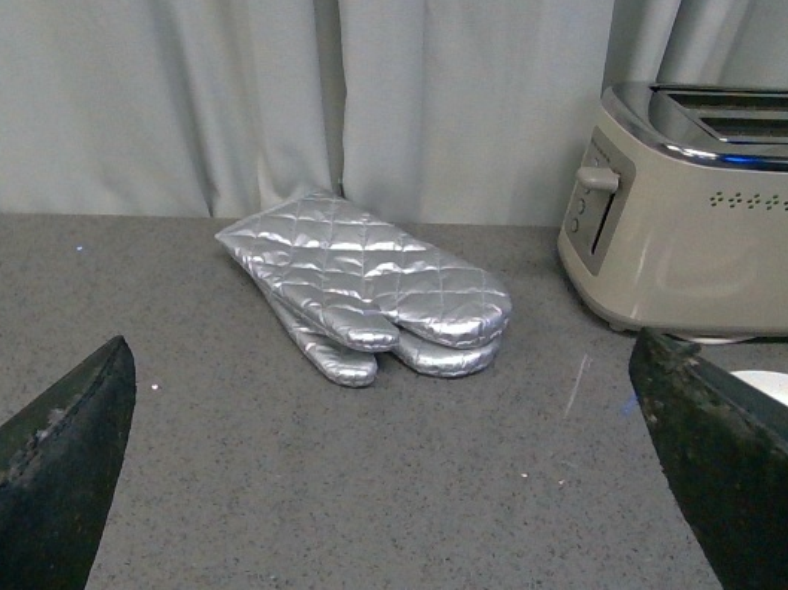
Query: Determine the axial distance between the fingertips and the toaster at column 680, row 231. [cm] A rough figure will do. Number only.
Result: 32
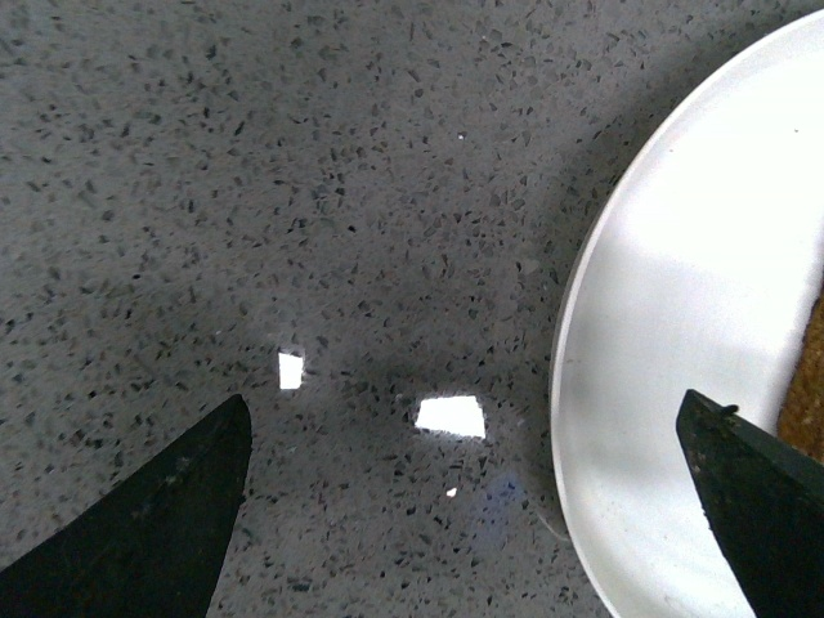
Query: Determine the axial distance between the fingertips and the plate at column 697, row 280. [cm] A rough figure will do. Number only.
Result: 4
